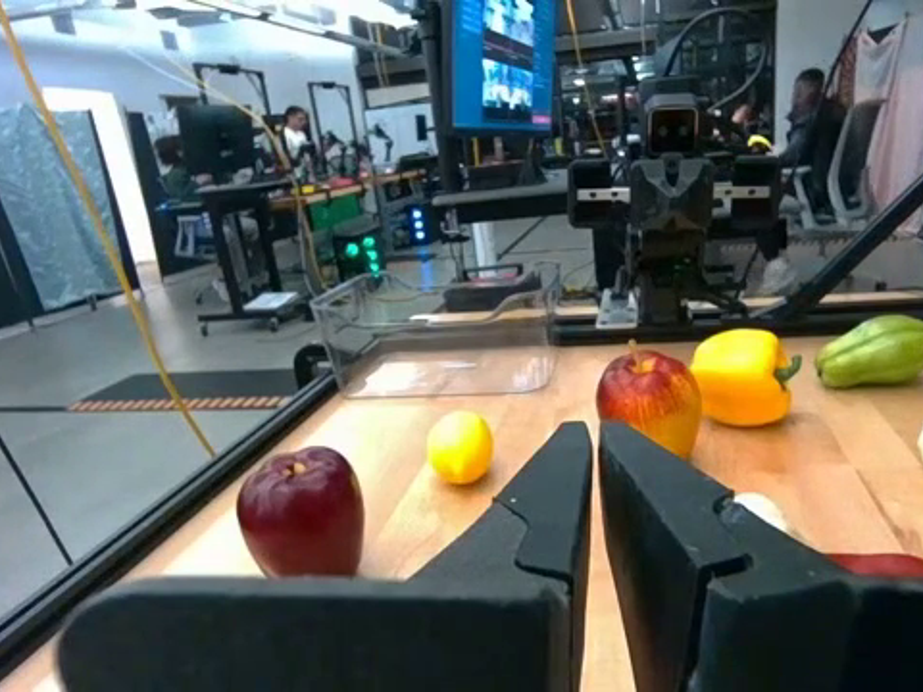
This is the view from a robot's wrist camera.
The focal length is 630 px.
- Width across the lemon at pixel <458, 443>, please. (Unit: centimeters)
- 4.8 centimeters
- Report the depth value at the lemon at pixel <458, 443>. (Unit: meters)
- 0.466 meters
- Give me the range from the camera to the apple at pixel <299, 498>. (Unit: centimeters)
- 34.4 centimeters
